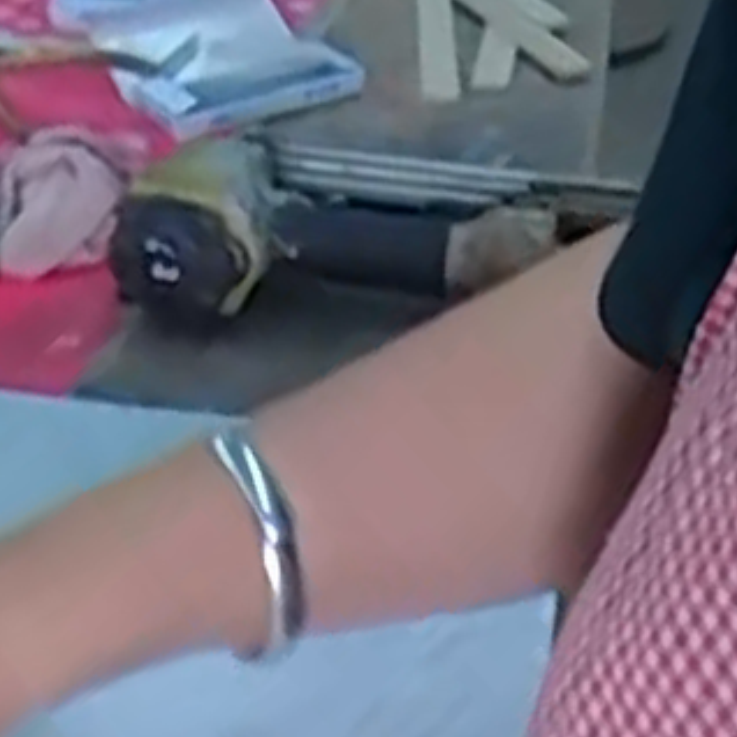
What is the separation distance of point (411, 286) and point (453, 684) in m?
0.236

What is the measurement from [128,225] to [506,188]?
19.5 cm

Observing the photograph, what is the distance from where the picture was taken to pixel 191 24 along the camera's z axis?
1006 millimetres

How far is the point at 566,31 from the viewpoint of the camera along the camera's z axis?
3.380 feet

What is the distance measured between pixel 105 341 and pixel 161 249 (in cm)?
5.4

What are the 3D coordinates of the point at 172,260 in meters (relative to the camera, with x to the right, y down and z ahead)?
(-0.086, -0.047, 0.706)

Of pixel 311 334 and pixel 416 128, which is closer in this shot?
pixel 311 334

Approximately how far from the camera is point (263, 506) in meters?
0.405

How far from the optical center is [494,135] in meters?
0.905

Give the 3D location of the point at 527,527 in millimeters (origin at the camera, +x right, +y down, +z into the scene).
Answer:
(40, 40, 410)

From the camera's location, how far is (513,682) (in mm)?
531

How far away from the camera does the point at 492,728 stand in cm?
51.5

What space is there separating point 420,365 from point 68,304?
0.369 meters

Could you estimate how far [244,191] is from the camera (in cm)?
70.7

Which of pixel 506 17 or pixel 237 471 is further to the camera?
pixel 506 17

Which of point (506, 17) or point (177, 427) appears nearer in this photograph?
point (177, 427)

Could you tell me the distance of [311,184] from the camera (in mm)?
798

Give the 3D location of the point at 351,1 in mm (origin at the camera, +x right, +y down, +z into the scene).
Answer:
(-12, -246, 1073)

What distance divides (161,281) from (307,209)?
7.7 cm

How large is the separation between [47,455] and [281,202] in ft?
0.564

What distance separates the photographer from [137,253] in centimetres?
70.9

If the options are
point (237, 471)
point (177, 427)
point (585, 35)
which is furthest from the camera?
point (585, 35)

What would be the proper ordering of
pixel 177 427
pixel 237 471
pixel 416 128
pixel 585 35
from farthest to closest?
pixel 585 35, pixel 416 128, pixel 177 427, pixel 237 471
